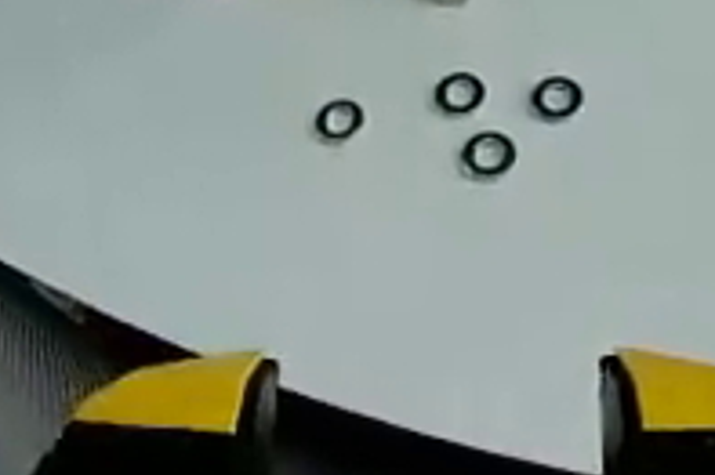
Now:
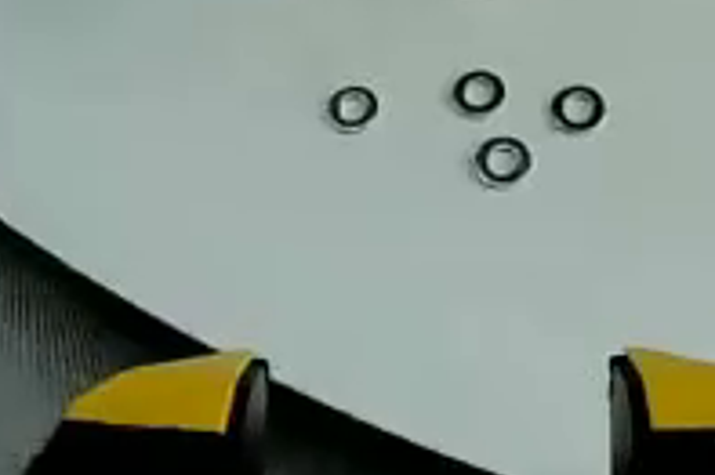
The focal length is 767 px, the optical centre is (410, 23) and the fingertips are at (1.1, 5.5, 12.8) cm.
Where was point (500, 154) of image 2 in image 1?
[486, 148]
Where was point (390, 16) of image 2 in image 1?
[368, 32]
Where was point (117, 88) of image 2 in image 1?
[109, 126]
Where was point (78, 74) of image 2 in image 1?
[70, 117]
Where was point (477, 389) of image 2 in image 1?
[479, 377]
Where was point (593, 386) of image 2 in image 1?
[586, 382]
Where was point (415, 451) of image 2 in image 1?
[431, 444]
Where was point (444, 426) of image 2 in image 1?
[450, 418]
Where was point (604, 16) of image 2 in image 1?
[574, 10]
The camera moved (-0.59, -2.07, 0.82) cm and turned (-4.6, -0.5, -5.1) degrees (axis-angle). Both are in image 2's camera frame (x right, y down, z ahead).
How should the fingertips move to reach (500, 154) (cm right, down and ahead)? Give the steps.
Match in image 1: (486, 148)
Lens distortion: small
Without the rotation = (486, 148) rotated by (4.6, 0.5, 5.1) degrees = (483, 92)
Shift in y = 92 − 154 = -62 px
Pixels from centre = 92 − 23 = 69 px
Depth = (focal length × move down − pixels from centre × move ahead) / shift = (767 × (-2.07) − 69 × 0.82) / (-62) = (-1587.69 − 56.58) / (-62) = -1644.27 / (-62) = 26.5 cm
Right of the camera = (x − centre x) × depth / focal length = (500 − 410) × 26.5 / 767 = 3.1 cm
Down from the camera = (y − centre y) × depth / focal length = (154 − 23) × 26.5 / 767 = 4.5 cm
Offset = (right, down, depth) − fingertips = (3.1, 4.5, 26.5) − (1.1, 5.5, 12.8) = (2.0, -1.0, 13.7) cm
Between the fingers? no
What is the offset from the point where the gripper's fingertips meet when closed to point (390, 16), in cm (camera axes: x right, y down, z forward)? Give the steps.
Match in image 1: (368, 32)
Lens distortion: small
Without the rotation = (368, 32) rotated by (4.6, 0.5, 5.1) degrees = (377, -33)
Shift in y = -33 − 16 = -49 px
Pixels from centre = -33 − 23 = -56 px
Depth = (focal length × move down − pixels from centre × move ahead) / shift = (767 × (-2.07) − (-56) × 0.82) / (-49) = (-1587.69 − (-45.92)) / (-49) = -1541.77 / (-49) = 31.5 cm
Right of the camera = (x − centre x) × depth / focal length = (390 − 410) × 31.5 / 767 = -0.8 cm
Down from the camera = (y − centre y) × depth / focal length = (16 − 23) × 31.5 / 767 = -0.3 cm
Offset = (right, down, depth) − fingertips = (-0.8, -0.3, 31.5) − (1.1, 5.5, 12.8) = (-1.9, -5.8, 18.7) cm
Between the fingers? no
